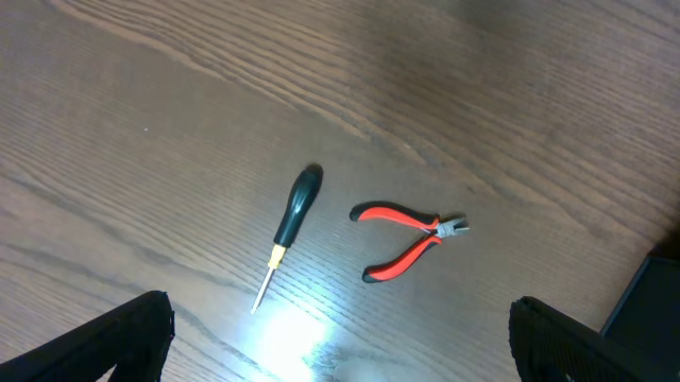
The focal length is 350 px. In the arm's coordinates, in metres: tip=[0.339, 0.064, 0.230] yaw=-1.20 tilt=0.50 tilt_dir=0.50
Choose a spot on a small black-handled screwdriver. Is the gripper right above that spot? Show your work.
Small black-handled screwdriver: pixel (289, 229)
Spot straight below the gripper: (358, 235)
Gap right in the picture ≈ -0.064 m
Gap up in the picture ≈ 0.006 m
Picture right, in the arm's axes = (cos(yaw), sin(yaw)) = (cos(-1.20), sin(-1.20)) = (0.362, -0.932)
Picture up, in the arm's axes = (-sin(yaw), cos(yaw)) = (0.932, 0.362)
Move = gap right · picture right + gap up · picture up = -0.064 · (0.362, -0.932) + 0.006 · (0.932, 0.362) = (-0.018, 0.062) m
New position = tip + move = (0.339, 0.064) + (-0.018, 0.062) = (0.321, 0.126) m
Distance to move = √((-0.018)² + 0.062²) = 0.065 m
Lined up (within 0.02 m)? 0.065 ≥ 0.02, so no
